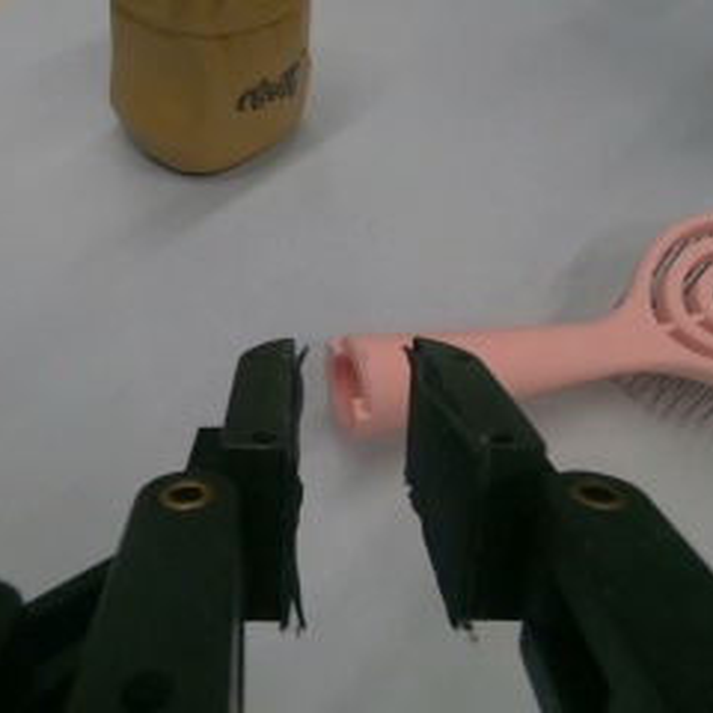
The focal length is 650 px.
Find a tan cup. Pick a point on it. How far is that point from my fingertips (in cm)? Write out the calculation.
Where the fingertips would meet: at (344, 399), depth ≈ 11.4 cm
Tan cup: at (212, 54), depth ≈ 22.9 cm
Ahead = object depth - fingertip depth = 22.9 - 11.4 = 11.5 cm
Right of the fingertips ≈ -3.7 cm
Down from the fingertips ≈ -11.5 cm
Straight-line distance = √(ahead² + right² + down²) = √(11.5² + (-3.7)² + (-11.5)²) = 16.7 cm
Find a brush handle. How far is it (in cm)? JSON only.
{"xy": [545, 360], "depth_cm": 19.5}
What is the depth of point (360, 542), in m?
0.185
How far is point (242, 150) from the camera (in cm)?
26.3
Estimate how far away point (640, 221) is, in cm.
27.2
